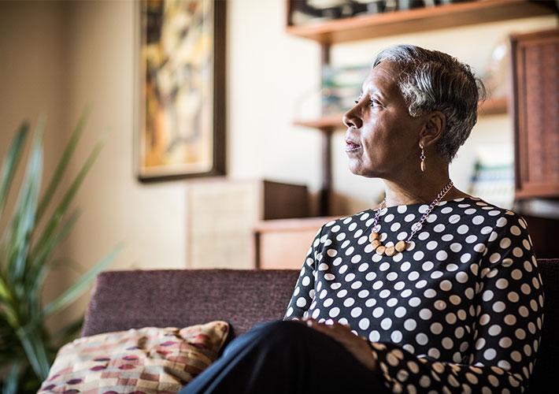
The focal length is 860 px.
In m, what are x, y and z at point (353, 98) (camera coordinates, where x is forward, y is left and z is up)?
(3.77, -0.33, 0.43)

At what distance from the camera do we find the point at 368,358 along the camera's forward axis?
4.07 feet

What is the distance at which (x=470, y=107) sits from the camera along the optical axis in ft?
5.79

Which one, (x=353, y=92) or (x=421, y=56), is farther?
(x=353, y=92)

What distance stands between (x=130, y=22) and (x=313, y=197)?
1495 millimetres

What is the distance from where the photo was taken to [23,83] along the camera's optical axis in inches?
179

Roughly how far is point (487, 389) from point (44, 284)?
3.66m

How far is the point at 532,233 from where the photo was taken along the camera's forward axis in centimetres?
307

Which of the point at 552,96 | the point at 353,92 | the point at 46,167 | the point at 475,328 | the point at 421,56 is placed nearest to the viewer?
the point at 475,328

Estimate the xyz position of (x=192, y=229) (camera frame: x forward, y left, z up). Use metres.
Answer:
(3.83, 0.39, -0.15)

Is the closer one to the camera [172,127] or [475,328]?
[475,328]

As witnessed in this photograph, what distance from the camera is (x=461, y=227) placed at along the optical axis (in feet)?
5.16

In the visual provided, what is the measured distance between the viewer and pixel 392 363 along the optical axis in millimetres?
1262

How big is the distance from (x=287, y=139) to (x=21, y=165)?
4.81 ft

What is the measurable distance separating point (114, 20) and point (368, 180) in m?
1.78

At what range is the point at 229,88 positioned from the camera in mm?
4285

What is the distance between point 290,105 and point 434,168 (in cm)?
238

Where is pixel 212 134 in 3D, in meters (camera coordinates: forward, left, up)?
(4.22, 0.33, 0.31)

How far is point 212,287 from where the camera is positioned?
6.58 feet

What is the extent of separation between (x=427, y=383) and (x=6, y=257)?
3.09m

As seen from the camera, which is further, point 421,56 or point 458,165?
point 458,165

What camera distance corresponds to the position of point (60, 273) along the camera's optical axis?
186 inches

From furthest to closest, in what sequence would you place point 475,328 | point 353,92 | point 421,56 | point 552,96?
point 353,92, point 552,96, point 421,56, point 475,328
